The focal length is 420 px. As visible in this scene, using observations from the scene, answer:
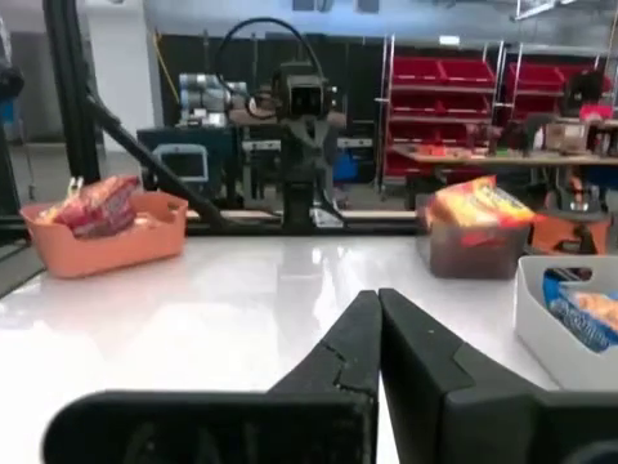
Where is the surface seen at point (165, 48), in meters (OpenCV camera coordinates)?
(-1.344, -1.728, 4.000)

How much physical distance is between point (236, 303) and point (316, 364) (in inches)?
17.88

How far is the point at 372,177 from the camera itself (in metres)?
4.42

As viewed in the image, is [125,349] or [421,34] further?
[421,34]

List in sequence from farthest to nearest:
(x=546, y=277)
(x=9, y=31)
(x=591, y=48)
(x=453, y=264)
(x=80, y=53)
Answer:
1. (x=591, y=48)
2. (x=9, y=31)
3. (x=80, y=53)
4. (x=453, y=264)
5. (x=546, y=277)

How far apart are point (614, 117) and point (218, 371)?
4190 millimetres

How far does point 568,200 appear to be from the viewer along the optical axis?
2.51 m

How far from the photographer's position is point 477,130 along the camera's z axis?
10.601ft

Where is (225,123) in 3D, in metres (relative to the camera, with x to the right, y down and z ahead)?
(-0.563, -0.745, 2.895)

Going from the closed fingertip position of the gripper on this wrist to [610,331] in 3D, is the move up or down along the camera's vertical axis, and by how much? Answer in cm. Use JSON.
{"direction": "down", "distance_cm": 6.2}

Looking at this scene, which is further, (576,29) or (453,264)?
(576,29)

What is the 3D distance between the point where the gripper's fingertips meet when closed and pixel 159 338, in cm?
37.6

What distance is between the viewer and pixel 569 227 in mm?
2420

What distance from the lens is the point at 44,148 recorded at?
4.08 m

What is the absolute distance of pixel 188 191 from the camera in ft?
2.42

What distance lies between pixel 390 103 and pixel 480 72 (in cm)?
95.1

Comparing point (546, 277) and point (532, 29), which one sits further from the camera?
point (532, 29)

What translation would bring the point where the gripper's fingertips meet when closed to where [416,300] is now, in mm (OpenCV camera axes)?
(119, 68, 408)

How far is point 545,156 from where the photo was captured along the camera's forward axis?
3.00 metres

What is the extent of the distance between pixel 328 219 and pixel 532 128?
322.5 centimetres

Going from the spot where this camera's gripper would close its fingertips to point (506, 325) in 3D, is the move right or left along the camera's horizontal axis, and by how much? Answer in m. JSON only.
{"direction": "right", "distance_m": 0.208}

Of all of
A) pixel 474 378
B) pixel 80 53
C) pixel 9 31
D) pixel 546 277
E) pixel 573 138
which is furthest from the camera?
pixel 9 31

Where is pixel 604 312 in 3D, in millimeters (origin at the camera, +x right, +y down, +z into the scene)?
(257, 70, 344)

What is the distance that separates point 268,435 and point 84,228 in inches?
22.96

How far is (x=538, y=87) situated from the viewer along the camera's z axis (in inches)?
161.60

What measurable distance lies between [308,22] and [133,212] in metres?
4.13

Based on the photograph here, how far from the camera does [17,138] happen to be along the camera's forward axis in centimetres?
396.9
